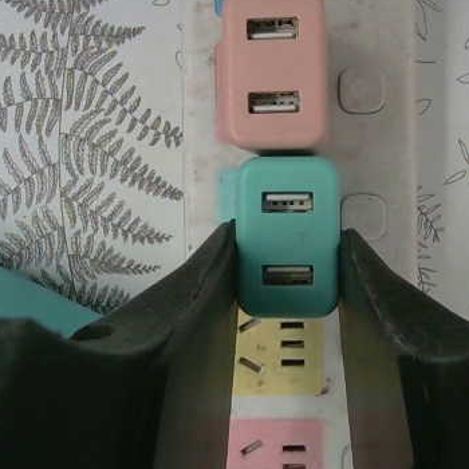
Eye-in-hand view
- Picture-wise, is the strip up or down from the teal plug at column 287, row 215?
- up
- To bring the pink plug at column 274, row 66 over to the teal plug at column 287, row 215, does the robot need to move it down or up in the image?
- down
- To put the strip where the teal plug at column 287, row 215 is, should it go right or left in the photo?
- left
- In the picture, would the pink plug at column 274, row 66 be moved right or left to get to the strip?
- right
- Fingers open to 0.01 metres. Is the teal plug at column 287, row 215 too wide for them?
- yep
